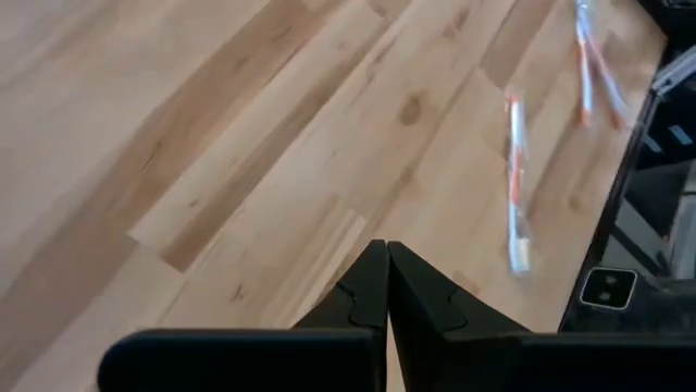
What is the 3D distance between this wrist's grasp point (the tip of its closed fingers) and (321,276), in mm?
171

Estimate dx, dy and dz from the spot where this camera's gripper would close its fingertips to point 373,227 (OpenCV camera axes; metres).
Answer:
(0.009, 0.004, 0.185)

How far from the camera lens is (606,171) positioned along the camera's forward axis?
1.366 feet

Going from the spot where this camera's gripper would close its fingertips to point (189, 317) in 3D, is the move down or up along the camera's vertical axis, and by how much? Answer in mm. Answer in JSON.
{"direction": "down", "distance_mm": 60}

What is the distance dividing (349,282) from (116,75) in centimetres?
25.0

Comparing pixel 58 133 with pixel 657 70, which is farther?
pixel 657 70

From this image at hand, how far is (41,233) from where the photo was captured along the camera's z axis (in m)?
0.21

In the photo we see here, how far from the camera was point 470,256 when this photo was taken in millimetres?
327

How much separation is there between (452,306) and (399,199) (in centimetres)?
24.4

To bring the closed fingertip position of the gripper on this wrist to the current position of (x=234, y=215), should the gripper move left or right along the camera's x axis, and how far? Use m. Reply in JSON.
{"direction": "left", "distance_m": 0.094}

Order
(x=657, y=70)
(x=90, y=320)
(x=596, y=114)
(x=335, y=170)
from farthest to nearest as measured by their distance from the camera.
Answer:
(x=657, y=70), (x=596, y=114), (x=335, y=170), (x=90, y=320)

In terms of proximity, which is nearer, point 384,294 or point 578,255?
point 384,294

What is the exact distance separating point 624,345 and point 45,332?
0.905 feet

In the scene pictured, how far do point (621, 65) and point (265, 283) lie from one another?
20.56 inches

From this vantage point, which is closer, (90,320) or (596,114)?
(90,320)

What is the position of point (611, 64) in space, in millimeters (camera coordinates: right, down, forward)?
(339, -174, 452)

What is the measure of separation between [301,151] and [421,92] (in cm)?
13.4

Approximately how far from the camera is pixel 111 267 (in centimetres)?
22.2

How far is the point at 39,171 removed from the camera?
215mm

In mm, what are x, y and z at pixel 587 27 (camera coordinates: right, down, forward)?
(302, -218, 443)

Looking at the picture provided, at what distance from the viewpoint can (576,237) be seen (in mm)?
382

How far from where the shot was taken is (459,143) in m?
0.34

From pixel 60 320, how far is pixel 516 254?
361 mm

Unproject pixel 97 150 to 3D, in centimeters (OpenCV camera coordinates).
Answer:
(-16.5, -3.1, 22.8)

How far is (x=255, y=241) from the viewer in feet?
0.84

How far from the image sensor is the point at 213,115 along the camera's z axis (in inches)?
10.18

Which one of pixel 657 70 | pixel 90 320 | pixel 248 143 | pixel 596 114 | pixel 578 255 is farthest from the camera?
pixel 657 70
